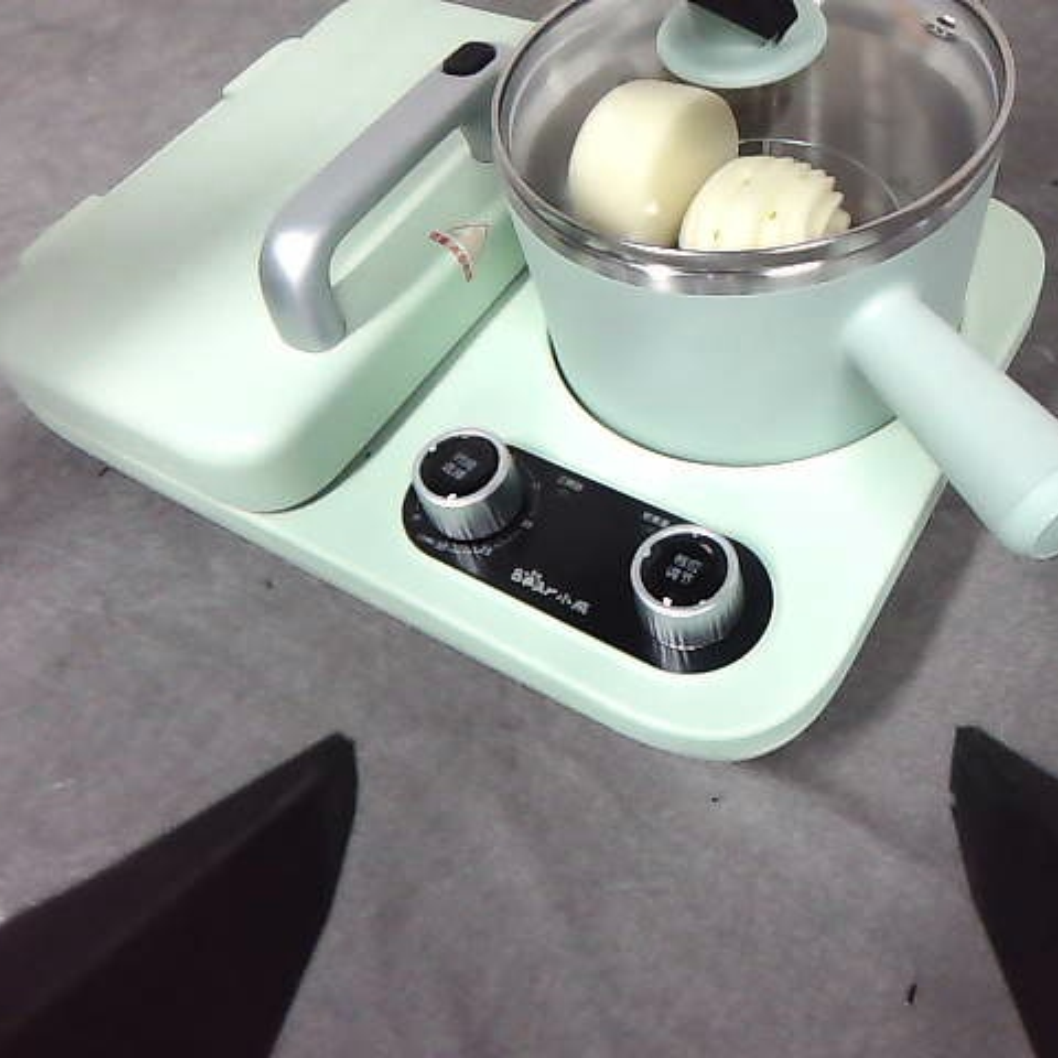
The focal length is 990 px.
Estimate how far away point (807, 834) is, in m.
0.320
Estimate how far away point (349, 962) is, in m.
0.314
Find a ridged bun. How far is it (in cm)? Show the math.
Position in the image: (765, 203)
Endpoints: (691, 202), (843, 202)
Apparent size = 843 - 691 = 152 px
Physical size ~ 4.8 cm
Distance from the camera = focal length * physical size / apparent size = 990 * 4.8 / 152 = 31.3 cm
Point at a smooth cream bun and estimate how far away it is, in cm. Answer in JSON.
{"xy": [651, 162], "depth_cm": 32.1}
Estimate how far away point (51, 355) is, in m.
0.358
